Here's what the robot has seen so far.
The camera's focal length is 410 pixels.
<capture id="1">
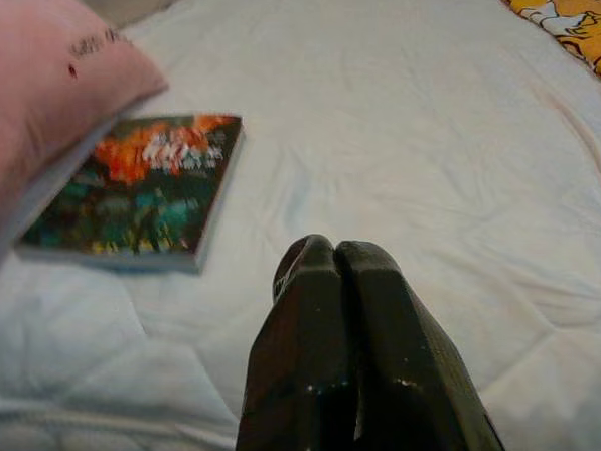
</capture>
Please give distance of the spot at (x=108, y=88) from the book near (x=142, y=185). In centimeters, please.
Just about 15.3 cm.
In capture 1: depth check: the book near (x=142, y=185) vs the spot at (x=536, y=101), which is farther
I think the spot at (x=536, y=101).
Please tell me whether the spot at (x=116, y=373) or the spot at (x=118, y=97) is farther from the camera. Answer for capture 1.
The spot at (x=118, y=97) is the farther one.
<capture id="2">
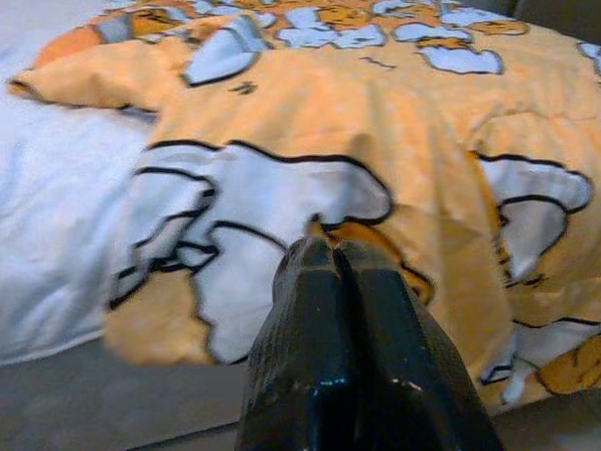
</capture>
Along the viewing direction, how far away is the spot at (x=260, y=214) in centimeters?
Depth: 35.0 cm.
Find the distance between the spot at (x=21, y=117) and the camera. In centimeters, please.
43.8 cm.
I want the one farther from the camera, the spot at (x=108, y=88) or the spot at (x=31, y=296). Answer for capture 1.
It would be the spot at (x=108, y=88).
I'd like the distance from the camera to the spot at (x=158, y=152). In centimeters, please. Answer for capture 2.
Maybe 36.4 cm.
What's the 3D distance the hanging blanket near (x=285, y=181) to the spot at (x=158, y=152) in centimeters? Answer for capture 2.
~11.6 cm
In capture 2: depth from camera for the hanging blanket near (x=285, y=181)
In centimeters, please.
About 35.6 cm.
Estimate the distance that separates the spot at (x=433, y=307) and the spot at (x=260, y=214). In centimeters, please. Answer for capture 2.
About 16.9 cm.
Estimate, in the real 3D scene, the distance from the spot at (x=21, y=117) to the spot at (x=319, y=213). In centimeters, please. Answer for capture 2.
About 34.2 cm, straight-line.
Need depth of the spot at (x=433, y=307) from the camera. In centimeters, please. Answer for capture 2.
It's 35.5 cm away.
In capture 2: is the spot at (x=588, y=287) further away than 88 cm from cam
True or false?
false
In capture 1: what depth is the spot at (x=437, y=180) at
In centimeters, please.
Depth: 41.3 cm.
